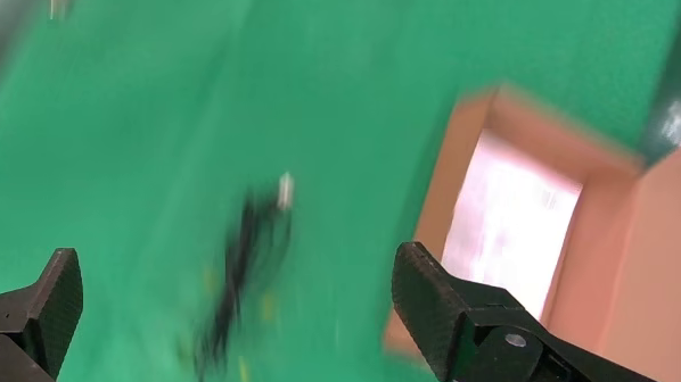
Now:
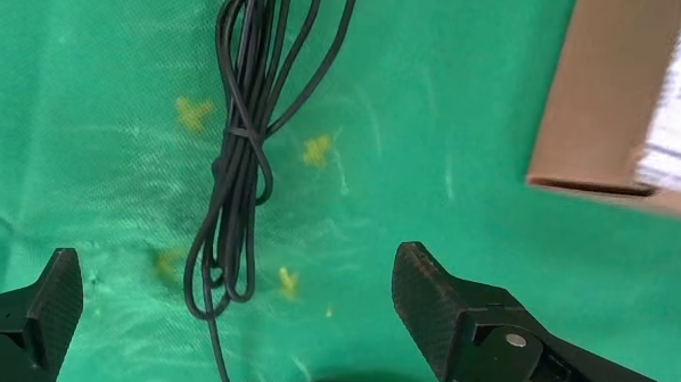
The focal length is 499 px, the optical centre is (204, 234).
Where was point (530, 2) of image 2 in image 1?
[386, 230]
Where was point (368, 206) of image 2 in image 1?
[292, 319]
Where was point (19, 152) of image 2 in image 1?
[127, 259]
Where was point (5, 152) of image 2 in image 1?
[120, 258]
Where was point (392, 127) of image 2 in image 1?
[308, 280]
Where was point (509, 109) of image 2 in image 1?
[375, 282]
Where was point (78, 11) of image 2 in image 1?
[167, 203]
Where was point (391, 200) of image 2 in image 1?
[305, 318]
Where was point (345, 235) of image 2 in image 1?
[278, 332]
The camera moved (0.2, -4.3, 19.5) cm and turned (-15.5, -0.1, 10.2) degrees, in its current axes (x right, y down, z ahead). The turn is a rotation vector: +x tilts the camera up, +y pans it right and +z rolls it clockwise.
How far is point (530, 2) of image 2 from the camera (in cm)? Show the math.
Same point in image 1: (386, 230)
Lens distortion: small
Without the rotation = (386, 230) rotated by (15.5, 0.1, -10.2) degrees = (380, 57)
Shift in x = 380 − 530 = -150 px
Pixels from centre = 380 − 204 = 176 px
Depth = (focal length × move right − pixels from centre × move ahead) ÷ shift = (499 × 0.2 − 176 × 19.5) ÷ (-150) = (99.8 − 3432) ÷ (-150) = -3332.2 ÷ (-150) = 22.2 cm
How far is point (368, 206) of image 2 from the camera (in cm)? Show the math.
Same point in image 1: (292, 319)
Lens distortion: small
Without the rotation = (292, 319) rotated by (15.5, 0.1, -10.2) degrees = (294, 167)
Shift in x = 294 − 368 = -74 px
Pixels from centre = 294 − 204 = 90 px
Depth = (focal length × move right − pixels from centre × move ahead) ÷ shift = (499 × 0.2 − 90 × 19.5) ÷ (-74) = (99.8 − 1755) ÷ (-74) = -1655.2 ÷ (-74) = 22.4 cm
